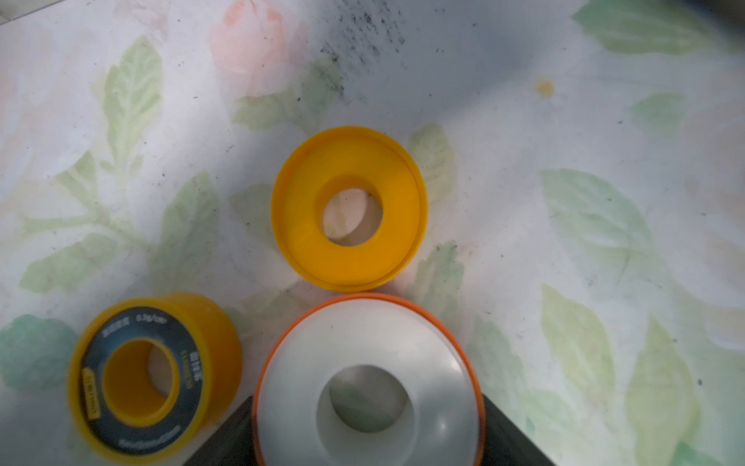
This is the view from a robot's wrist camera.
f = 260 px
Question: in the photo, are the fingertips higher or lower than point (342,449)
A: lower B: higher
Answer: B

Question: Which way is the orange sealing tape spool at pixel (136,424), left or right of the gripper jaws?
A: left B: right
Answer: A

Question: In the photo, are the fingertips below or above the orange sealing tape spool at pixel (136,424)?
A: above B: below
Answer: A

